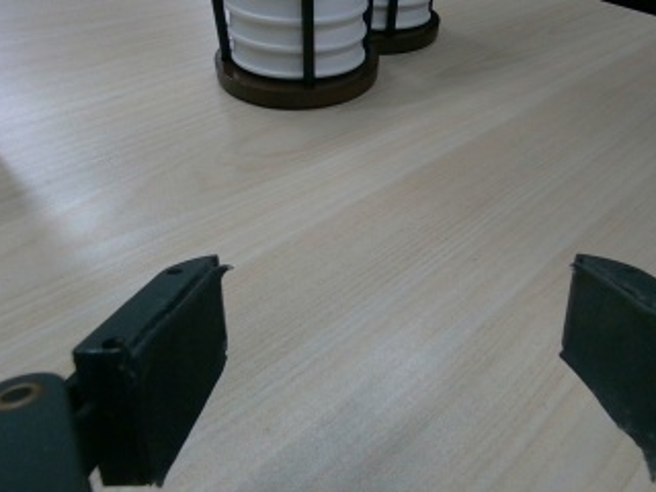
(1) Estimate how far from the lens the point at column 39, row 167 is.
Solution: 9.0 in.
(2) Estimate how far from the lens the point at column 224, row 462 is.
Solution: 5.0 in.
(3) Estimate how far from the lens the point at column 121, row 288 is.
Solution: 6.9 in.
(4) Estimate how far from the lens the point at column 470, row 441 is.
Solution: 5.1 in.
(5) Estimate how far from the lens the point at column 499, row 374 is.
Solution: 5.7 in.
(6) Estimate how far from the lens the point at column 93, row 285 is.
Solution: 6.9 in.
